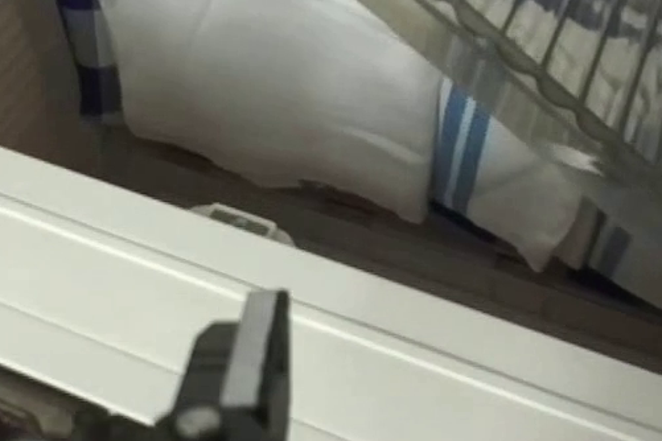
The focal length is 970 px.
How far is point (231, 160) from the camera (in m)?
0.55
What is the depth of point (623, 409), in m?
0.23
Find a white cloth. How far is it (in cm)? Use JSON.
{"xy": [276, 82], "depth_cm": 49.5}
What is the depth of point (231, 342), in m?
0.14
